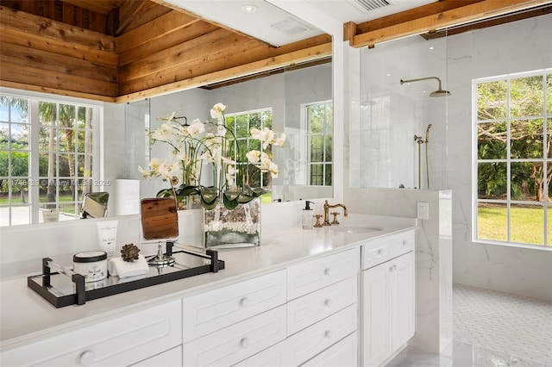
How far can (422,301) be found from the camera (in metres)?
2.72

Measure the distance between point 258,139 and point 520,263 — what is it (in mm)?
3371

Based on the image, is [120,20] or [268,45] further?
[268,45]

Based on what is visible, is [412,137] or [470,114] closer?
[412,137]

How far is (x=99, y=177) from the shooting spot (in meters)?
1.55

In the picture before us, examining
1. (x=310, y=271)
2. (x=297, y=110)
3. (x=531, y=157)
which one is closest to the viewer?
(x=310, y=271)

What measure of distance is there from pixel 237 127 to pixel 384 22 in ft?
5.43

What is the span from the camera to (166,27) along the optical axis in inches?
72.6

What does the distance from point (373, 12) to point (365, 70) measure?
0.44 metres

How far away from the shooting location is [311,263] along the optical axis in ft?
5.76

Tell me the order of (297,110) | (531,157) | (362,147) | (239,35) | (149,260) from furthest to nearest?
(531,157) → (362,147) → (297,110) → (239,35) → (149,260)

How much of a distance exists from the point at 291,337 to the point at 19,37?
1.58 meters

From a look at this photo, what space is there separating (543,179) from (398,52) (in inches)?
90.7

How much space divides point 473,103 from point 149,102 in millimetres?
3808

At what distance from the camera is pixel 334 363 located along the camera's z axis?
192 cm

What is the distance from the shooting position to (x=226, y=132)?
204 cm

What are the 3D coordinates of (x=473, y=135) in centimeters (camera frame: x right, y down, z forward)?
(223, -54, 427)

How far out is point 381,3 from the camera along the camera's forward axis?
2.73m

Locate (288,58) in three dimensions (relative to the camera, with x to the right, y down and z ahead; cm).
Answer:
(9, -86, 261)

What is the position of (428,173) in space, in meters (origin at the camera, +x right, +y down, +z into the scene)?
(1.23, -0.08, 3.07)

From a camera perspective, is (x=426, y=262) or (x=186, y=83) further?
(x=426, y=262)

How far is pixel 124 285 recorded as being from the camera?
1177mm

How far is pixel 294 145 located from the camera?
8.67 feet
